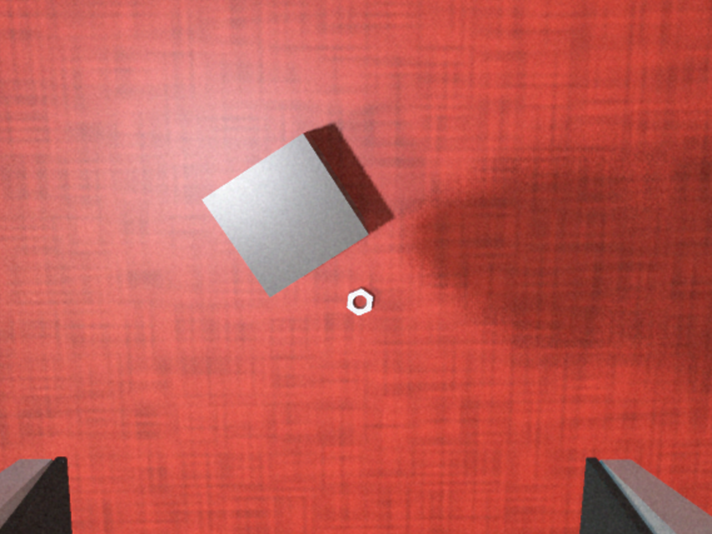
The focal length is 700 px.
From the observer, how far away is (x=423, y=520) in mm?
416

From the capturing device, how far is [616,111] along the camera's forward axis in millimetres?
369

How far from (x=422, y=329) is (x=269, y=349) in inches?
3.38

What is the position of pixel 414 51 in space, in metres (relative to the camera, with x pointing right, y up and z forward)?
(0.030, 0.112, 0.360)

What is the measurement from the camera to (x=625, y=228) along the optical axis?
38.3 cm

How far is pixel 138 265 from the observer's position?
14.94 inches

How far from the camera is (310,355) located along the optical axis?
39.3cm

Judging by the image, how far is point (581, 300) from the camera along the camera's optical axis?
39.1cm

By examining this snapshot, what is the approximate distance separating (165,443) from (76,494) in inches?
2.40

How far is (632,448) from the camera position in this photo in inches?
16.16

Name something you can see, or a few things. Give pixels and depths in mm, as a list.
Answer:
- block (288, 214): 320 mm
- nut (364, 307): 383 mm

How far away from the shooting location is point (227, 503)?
411 mm

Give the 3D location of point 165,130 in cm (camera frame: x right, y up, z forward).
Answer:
(-10.0, 7.2, 36.5)

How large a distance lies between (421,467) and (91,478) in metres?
0.189

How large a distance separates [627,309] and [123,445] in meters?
0.295
